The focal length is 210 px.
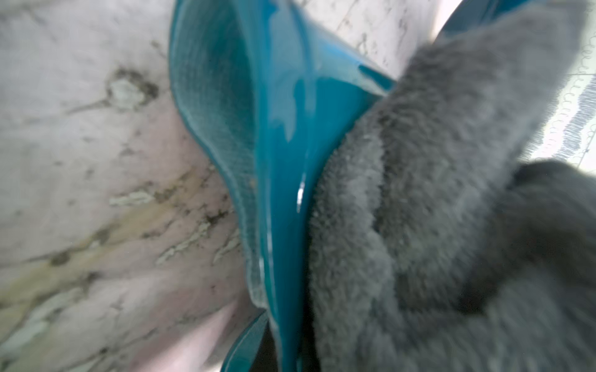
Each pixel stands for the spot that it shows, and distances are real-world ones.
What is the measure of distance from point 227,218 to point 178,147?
1.29 inches

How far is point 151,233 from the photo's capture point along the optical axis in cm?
6.4

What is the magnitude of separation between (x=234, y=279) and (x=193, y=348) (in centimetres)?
3.0

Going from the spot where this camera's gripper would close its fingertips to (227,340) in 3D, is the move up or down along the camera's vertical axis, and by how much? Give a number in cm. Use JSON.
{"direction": "down", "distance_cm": 2.5}

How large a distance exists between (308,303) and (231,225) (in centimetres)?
4.3

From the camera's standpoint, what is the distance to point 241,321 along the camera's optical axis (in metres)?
0.110

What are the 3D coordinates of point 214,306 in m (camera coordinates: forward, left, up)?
(0.093, 0.035, -0.052)

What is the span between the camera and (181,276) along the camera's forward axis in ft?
0.250

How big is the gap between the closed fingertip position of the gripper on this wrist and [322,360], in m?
0.043

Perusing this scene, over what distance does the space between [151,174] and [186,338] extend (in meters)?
0.068

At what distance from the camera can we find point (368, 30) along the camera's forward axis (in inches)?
5.03

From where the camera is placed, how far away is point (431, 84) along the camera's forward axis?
0.051m

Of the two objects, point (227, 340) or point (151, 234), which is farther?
point (227, 340)

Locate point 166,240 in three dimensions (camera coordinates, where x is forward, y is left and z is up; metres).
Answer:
(0.069, 0.042, -0.018)

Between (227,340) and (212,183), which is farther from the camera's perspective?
(227,340)

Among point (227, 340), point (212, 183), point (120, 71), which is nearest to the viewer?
point (120, 71)

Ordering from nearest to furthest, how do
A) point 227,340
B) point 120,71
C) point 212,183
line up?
1. point 120,71
2. point 212,183
3. point 227,340

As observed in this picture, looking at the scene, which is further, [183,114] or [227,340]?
[227,340]

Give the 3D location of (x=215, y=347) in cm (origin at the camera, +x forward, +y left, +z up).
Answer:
(10.1, 3.7, -7.5)

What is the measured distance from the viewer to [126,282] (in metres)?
0.063

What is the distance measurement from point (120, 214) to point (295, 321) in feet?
0.183

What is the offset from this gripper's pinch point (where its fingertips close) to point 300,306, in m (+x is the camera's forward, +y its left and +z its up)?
(-0.035, -0.002, 0.017)

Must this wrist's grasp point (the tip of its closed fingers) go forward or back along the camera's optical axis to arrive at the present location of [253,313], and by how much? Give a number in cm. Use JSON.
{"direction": "forward", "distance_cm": 2.2}

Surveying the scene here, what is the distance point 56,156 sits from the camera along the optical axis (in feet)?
0.150

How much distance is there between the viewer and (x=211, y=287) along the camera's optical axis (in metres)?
0.088

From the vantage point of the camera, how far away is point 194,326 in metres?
0.087
